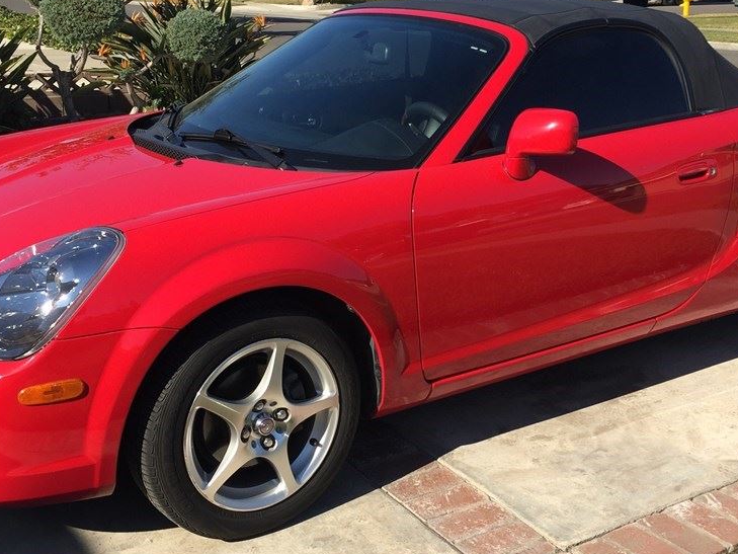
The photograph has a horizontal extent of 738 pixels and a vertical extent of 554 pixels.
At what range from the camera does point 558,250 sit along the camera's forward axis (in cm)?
361

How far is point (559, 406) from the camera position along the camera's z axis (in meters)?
4.16

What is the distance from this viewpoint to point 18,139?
4.29 m

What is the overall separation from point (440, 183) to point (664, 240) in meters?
1.06

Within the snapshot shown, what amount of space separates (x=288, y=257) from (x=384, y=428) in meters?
1.18

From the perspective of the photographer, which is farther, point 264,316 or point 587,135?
point 587,135

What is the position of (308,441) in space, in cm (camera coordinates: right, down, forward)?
(-19, 53, 330)

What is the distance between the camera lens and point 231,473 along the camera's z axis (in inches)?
122

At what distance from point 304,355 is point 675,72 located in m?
2.02

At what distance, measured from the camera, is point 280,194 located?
10.4 feet

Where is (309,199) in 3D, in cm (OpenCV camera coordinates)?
(-19, -24, 318)

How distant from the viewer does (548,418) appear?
13.3 feet

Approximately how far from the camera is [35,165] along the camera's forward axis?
376 centimetres

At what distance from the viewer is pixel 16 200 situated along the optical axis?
11.1ft

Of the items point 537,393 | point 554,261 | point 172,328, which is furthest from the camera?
point 537,393

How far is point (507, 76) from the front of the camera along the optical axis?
3.60m

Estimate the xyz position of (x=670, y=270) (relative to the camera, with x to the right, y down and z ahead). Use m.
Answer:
(1.19, -0.02, 3.98)

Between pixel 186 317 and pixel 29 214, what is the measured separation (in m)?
0.71

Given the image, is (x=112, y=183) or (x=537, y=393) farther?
(x=537, y=393)

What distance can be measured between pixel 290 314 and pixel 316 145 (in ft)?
2.38

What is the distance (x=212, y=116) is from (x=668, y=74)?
184 cm

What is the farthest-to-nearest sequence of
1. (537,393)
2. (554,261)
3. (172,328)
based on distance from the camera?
(537,393) → (554,261) → (172,328)
